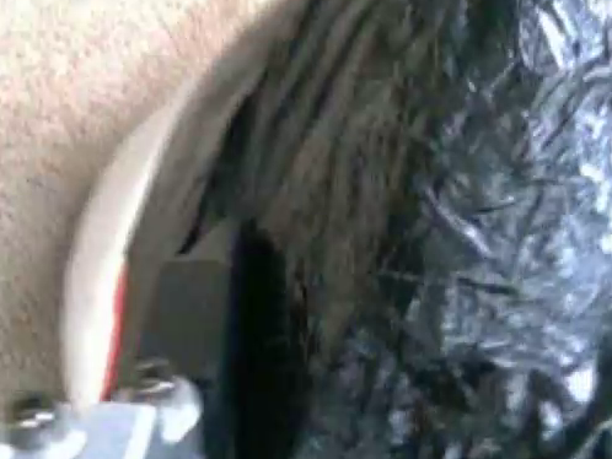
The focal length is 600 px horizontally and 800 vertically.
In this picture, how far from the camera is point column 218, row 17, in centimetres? 37.6 centimetres from the camera.
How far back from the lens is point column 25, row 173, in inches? 11.6 inches from the camera.
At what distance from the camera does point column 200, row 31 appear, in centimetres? Somewhere near 36.7 centimetres.
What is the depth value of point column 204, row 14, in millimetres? The depth is 371 millimetres.
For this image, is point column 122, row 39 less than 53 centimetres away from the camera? Yes.
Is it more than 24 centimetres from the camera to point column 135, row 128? Yes.
